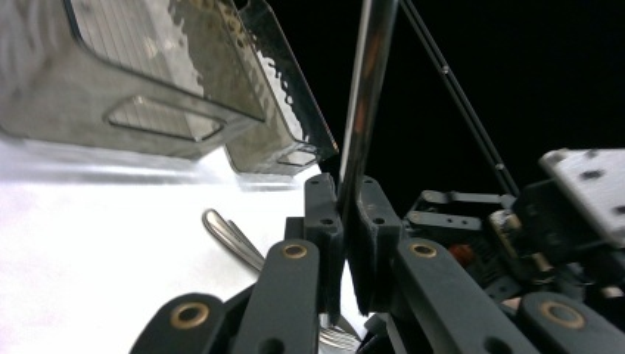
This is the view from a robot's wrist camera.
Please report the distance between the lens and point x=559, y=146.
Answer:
Roughly 988 mm.
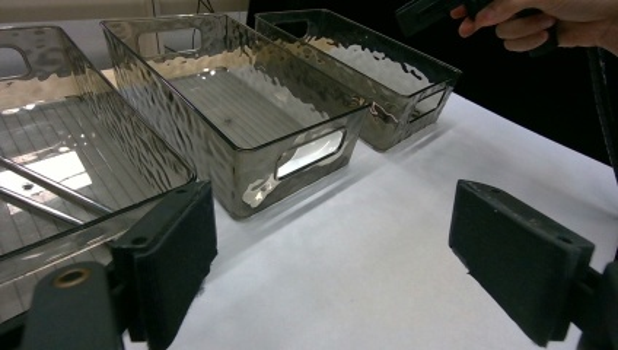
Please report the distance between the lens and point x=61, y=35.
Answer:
Roughly 302 mm.
